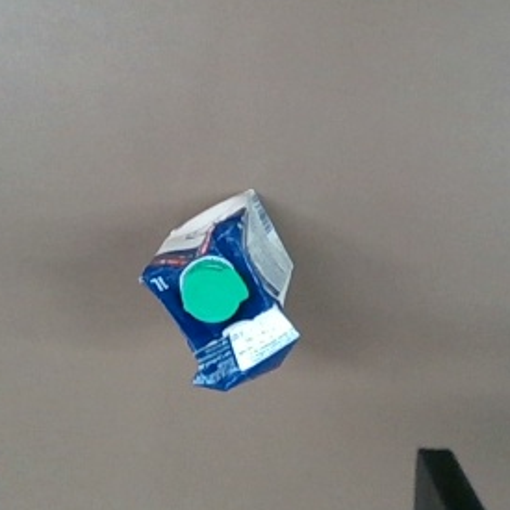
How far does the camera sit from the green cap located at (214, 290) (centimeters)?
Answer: The green cap located at (214, 290) sits about 37.1 centimetres away.
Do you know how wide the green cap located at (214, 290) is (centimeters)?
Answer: Best guess: 3.4 centimetres.
